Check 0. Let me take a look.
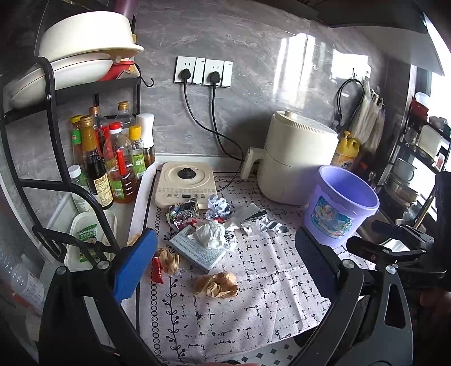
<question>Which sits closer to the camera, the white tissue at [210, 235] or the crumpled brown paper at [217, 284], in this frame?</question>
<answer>The crumpled brown paper is nearer.</answer>
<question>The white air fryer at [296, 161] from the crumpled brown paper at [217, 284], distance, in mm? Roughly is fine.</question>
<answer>About 354 mm apart.</answer>
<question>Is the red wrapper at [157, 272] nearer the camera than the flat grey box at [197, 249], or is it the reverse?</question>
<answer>It's the red wrapper.</answer>
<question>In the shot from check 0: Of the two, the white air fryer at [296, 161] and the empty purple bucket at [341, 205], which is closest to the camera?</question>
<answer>The empty purple bucket is the nearer one.</answer>
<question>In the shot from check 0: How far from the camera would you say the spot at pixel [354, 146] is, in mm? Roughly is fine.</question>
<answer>655 mm or so.</answer>
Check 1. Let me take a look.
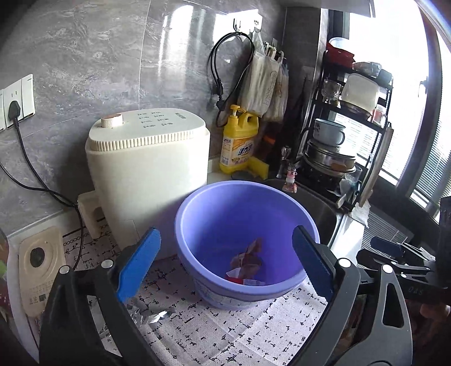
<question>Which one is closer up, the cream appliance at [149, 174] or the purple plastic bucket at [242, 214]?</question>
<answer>That's the cream appliance.</answer>
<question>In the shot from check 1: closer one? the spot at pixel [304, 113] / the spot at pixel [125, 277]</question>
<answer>I'd say the spot at pixel [125, 277].</answer>
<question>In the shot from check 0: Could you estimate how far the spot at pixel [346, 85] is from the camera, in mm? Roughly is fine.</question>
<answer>About 531 mm.</answer>
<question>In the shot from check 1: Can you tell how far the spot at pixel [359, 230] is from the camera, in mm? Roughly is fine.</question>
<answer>439 mm or so.</answer>
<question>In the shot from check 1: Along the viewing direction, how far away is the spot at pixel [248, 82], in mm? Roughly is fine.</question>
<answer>Approximately 494 mm.</answer>
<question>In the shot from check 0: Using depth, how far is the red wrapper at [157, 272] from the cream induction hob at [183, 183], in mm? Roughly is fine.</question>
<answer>They're about 284 mm apart.</answer>
